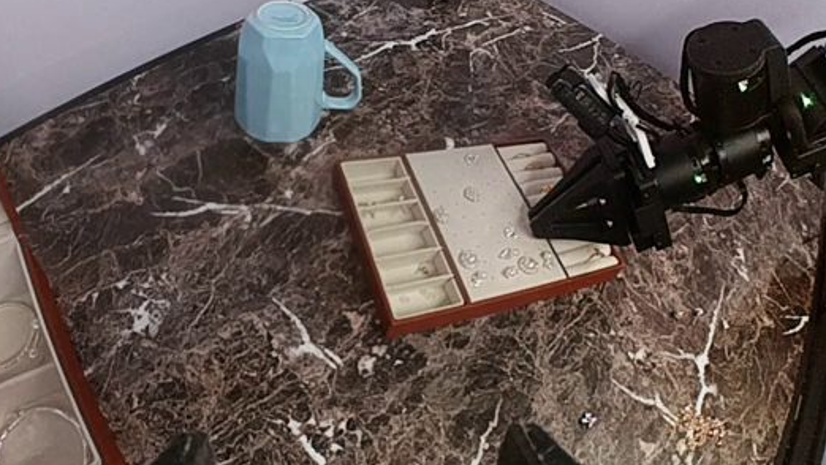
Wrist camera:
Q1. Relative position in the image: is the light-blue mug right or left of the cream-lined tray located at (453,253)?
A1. left

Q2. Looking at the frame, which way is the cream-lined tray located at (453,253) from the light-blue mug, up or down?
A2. down

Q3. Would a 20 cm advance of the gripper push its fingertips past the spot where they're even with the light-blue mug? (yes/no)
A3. no

